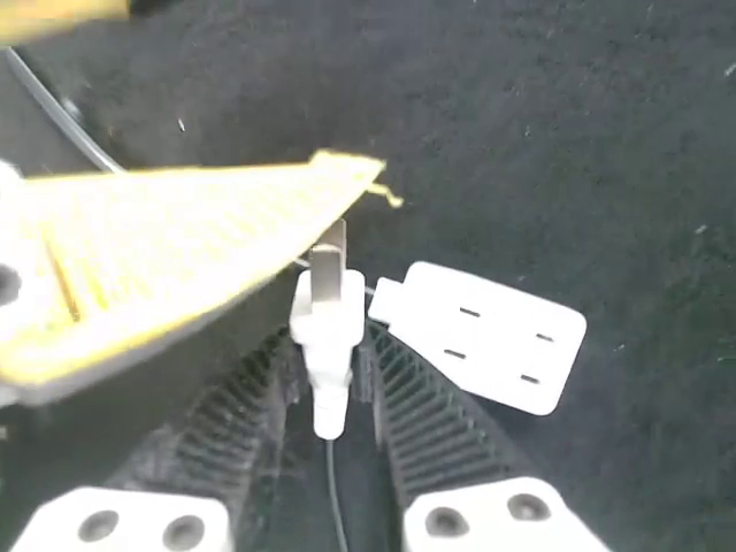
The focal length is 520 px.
1. How far do you reckon the socket at column 483, row 336 is from the plug at column 328, row 301?
Roughly 47 mm
2. I need to know which is nearer the camera, the socket at column 483, row 336 or the plug at column 328, row 301.
The plug
3. Estimate the true distance between the point at column 344, row 361 and the point at column 679, row 29.
Roughly 133 mm
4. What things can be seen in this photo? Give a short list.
White plug, white outlet block, cords, black and yellow gripper fingers, dark surface
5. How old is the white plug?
I can't tell the plug's age from the photo.
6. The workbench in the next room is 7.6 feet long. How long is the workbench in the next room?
The workbench in the next room is 7.6 feet long.
7. Could you tell me how far apart the point at column 626, row 35 and the point at column 487, row 215 really are?
Roughly 64 mm
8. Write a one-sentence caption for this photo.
A robotic gripper holds a white electrical plug above a dark surface, next to a white outlet block.
